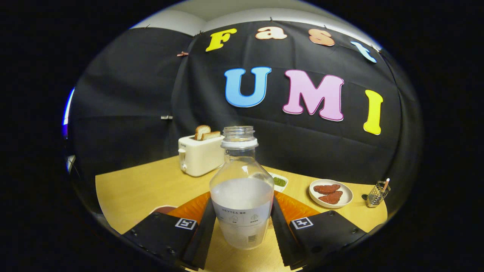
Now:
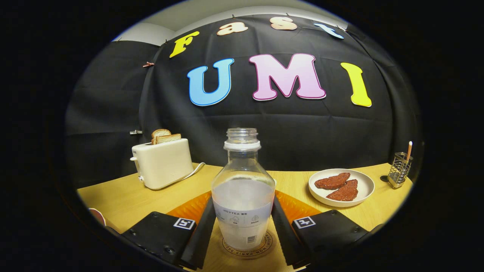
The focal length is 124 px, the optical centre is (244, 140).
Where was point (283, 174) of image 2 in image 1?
[293, 176]
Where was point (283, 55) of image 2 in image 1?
[316, 74]
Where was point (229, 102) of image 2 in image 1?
[261, 108]
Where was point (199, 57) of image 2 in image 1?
[237, 58]
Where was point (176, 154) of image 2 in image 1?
[215, 149]
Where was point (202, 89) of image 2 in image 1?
[238, 91]
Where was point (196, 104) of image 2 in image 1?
[231, 104]
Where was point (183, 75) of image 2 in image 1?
[220, 73]
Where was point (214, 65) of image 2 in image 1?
[252, 70]
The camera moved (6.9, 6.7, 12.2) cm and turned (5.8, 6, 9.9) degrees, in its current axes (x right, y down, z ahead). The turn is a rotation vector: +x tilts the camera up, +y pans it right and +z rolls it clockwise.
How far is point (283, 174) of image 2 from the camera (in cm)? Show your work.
Match in image 1: (293, 176)
Lens distortion: too large to triangulate
Estimated depth ~ 35.6 cm
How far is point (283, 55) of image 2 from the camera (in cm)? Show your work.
Match in image 1: (316, 74)
Lens distortion: too large to triangulate
Estimated depth ~ 43.9 cm
